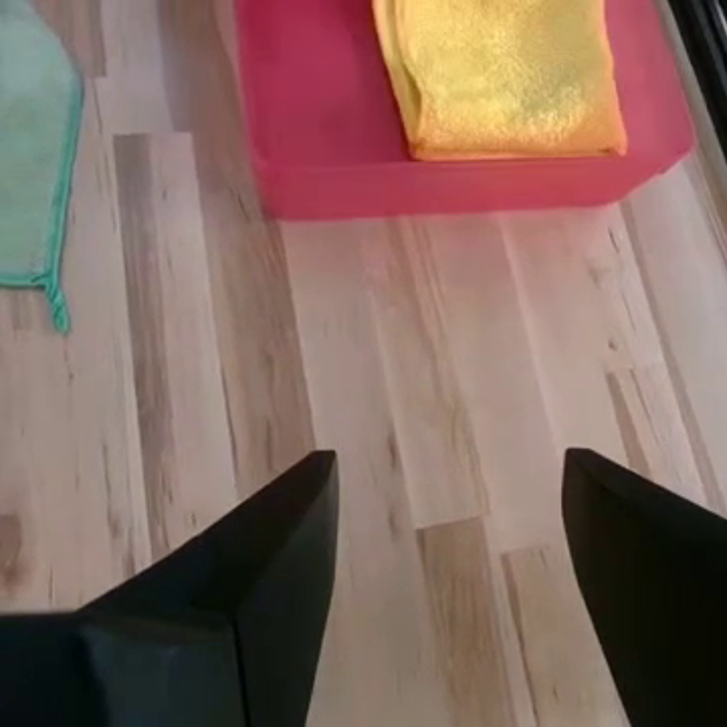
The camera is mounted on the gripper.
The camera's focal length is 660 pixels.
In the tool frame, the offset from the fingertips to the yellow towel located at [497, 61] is 2.1 in to the right, 3.6 in up and 14.6 in forward.
